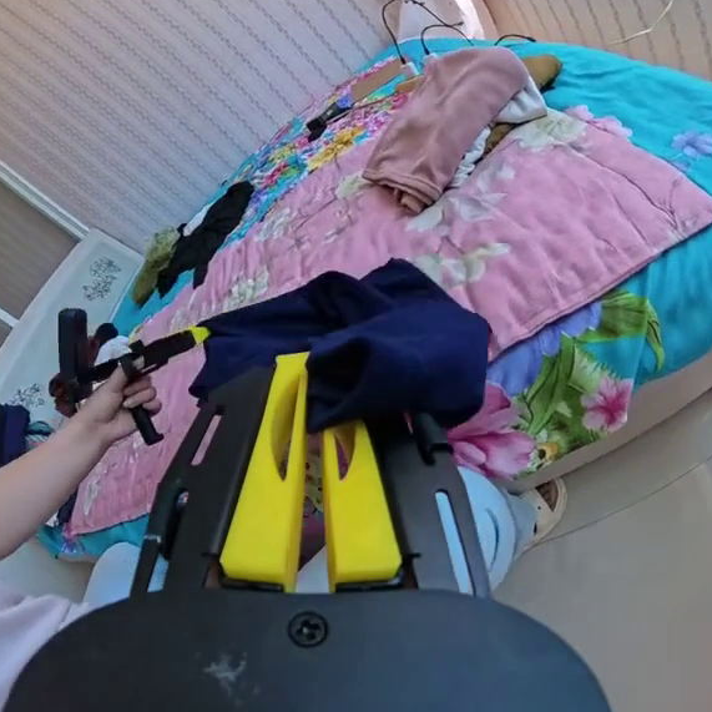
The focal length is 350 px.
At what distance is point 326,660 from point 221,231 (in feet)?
5.118

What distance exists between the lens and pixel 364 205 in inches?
29.36

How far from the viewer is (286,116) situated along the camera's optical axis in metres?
1.902

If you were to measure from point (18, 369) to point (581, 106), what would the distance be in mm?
2469

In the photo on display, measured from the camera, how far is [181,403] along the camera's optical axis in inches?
30.89

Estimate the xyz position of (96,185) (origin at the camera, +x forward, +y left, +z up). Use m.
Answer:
(1.928, 1.867, 1.277)

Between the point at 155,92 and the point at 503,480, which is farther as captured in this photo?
the point at 155,92

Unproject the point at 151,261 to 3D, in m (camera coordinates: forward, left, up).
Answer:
(1.750, 1.170, 0.555)

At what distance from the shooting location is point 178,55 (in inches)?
56.47

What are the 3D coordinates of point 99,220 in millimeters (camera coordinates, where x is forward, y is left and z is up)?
(2137, 1981, 1083)

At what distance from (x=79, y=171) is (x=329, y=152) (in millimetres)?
2110

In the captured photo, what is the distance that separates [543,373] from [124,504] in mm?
960

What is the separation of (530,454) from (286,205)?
96.8 cm

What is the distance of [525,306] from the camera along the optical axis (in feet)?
1.255

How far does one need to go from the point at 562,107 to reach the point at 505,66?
13.6 cm

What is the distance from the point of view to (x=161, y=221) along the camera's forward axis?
228.7cm

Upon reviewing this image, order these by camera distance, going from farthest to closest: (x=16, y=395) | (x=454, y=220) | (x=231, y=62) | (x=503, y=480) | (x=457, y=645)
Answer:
(x=231, y=62), (x=16, y=395), (x=454, y=220), (x=503, y=480), (x=457, y=645)

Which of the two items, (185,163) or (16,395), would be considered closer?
(16,395)

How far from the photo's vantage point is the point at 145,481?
2.342 ft

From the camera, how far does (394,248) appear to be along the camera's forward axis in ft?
1.951

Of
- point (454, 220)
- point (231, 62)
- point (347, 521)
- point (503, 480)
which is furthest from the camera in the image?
point (231, 62)

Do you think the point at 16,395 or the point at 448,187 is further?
the point at 16,395

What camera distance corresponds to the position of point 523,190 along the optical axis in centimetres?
47.6
